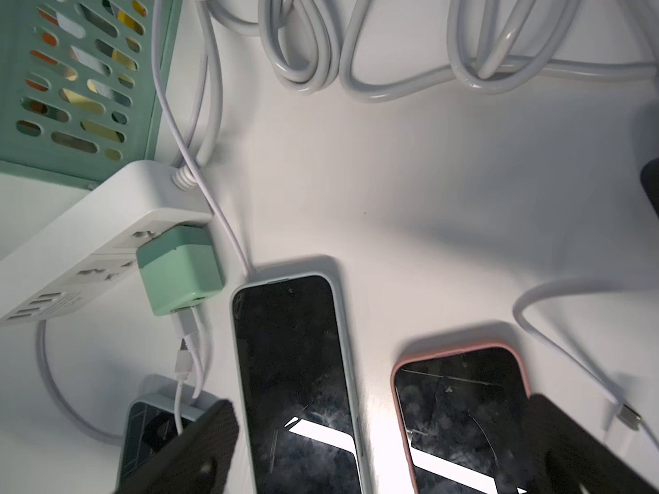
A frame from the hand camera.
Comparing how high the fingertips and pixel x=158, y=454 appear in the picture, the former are higher.
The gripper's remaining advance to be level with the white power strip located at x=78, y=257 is 9.2 centimetres.
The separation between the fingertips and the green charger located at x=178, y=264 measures 15.3 centimetres.
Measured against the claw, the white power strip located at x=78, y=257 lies left.
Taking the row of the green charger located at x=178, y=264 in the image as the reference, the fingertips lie below it.
